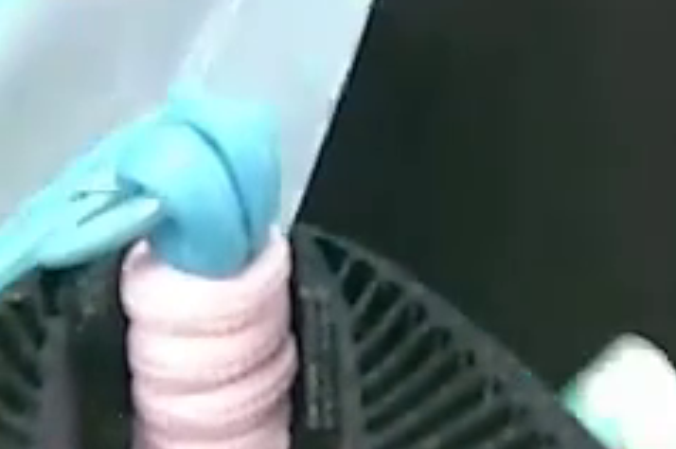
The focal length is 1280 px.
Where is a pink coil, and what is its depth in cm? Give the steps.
Location: (211, 350)
Edges: (136, 406), (289, 400)
Size in the image = √((289 - 136)² + (406 - 400)²) = 153 px
Physical size ≈ 1.5 cm
Distance = focal length × physical size / size in the image = 1280 × 1.5 / 153 = 12.5 cm
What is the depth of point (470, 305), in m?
0.313
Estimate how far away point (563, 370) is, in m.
0.312
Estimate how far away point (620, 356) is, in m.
0.314
